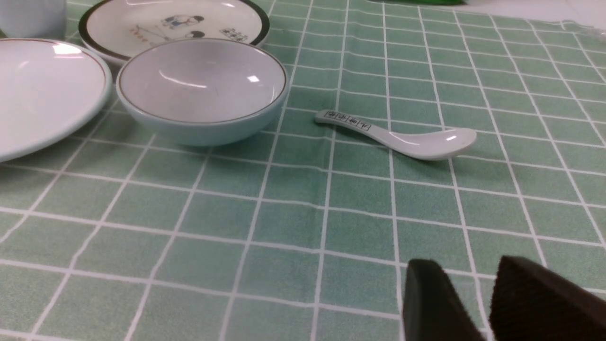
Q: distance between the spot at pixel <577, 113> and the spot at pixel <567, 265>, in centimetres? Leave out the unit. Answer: 19.9
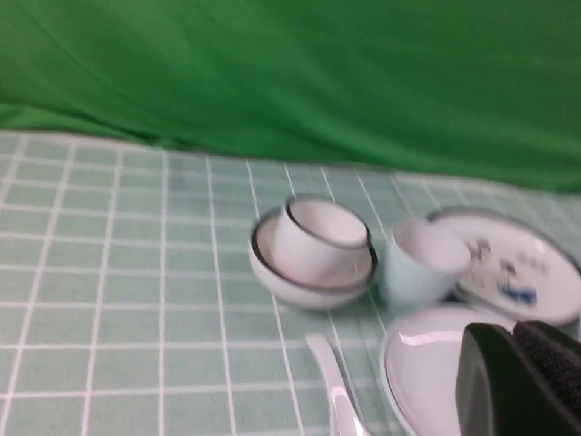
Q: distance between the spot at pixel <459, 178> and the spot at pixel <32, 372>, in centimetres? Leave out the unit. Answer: 58.2
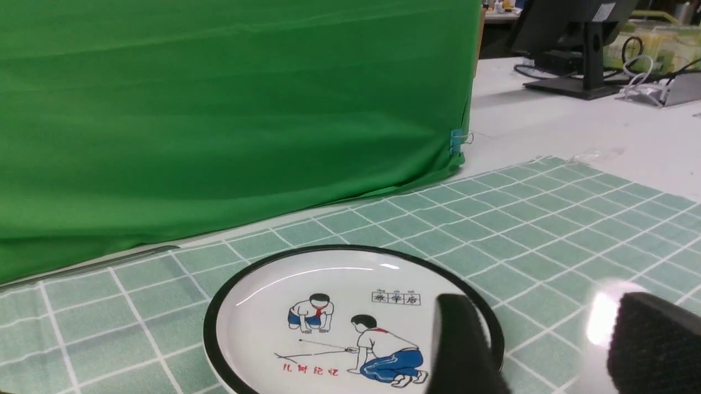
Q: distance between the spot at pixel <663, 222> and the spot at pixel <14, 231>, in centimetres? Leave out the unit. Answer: 61.2
